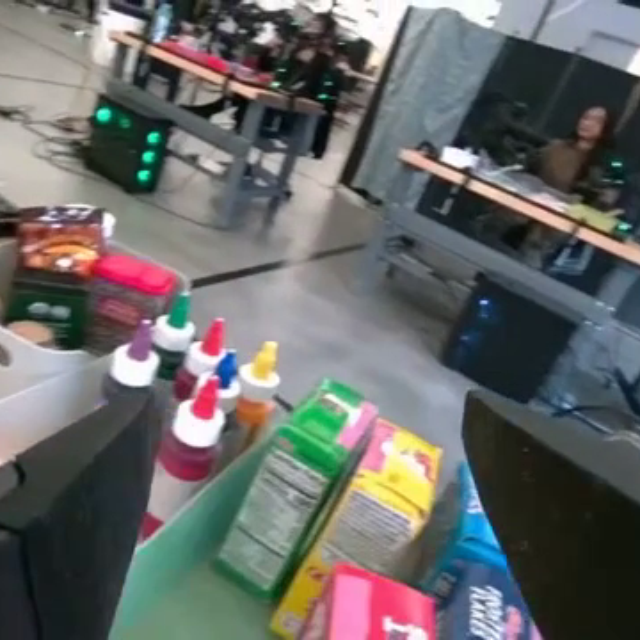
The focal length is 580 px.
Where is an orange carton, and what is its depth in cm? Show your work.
Position in the image: (381, 512)
Opposite edges: (328, 524), (397, 562)
Apparent span = √((397 − 328)² + (562 − 524)²) = 79 px
Actual span ≈ 3.8 cm
Depth = focal length × actual span ÷ apparent span = 580 × 3.8 ÷ 79 = 27.9 cm
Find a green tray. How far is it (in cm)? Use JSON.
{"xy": [180, 603], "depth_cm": 33.4}
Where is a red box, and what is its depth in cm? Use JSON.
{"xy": [368, 607], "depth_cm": 22.0}
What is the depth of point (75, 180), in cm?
346.1
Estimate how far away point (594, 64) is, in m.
4.108
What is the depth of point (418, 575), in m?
0.299
